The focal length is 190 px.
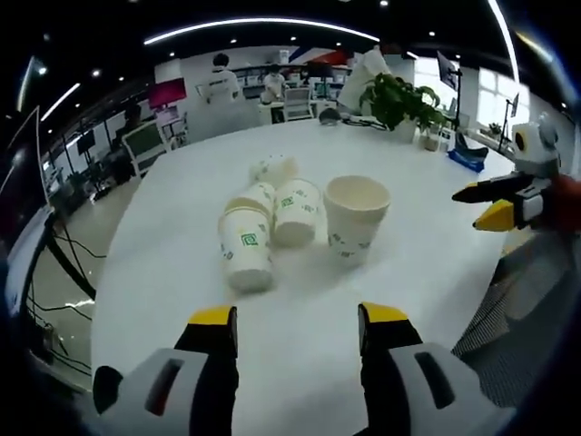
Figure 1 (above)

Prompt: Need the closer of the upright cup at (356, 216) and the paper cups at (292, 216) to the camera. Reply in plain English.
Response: the upright cup

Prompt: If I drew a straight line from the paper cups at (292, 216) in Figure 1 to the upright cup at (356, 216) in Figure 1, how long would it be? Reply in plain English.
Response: They're about 9.0 cm apart.

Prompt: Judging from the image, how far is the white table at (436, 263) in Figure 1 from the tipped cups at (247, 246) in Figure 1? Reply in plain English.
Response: ~26.0 cm

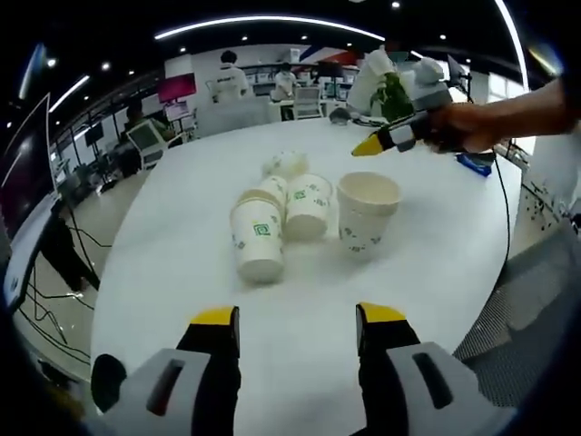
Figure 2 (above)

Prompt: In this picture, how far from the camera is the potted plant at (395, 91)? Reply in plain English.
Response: Its depth is about 57.2 cm.

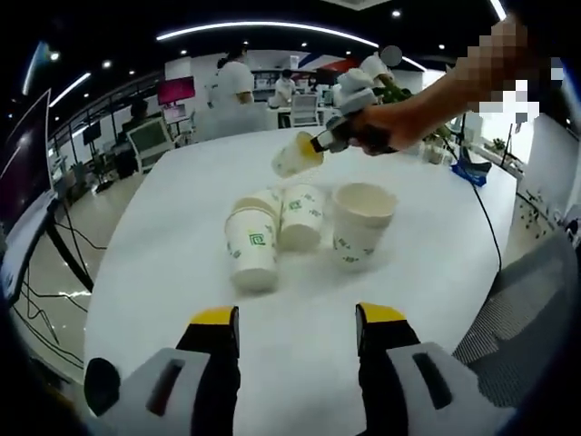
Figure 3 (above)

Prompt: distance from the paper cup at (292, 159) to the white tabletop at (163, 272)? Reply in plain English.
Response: The distance is about 29.0 cm.

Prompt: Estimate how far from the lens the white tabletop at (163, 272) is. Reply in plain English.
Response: The white tabletop at (163, 272) sits about 23.5 cm away.

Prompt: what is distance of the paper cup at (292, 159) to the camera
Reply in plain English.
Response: Its depth is about 33.7 cm.

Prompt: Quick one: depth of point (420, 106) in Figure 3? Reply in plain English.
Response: 20.0 cm from the camera.

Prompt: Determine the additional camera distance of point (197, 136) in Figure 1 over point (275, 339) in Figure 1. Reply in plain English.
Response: I'd say 76.3 cm.

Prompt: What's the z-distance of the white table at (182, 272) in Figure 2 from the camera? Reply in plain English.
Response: The white table at (182, 272) in Figure 2 sits about 23.5 cm away.

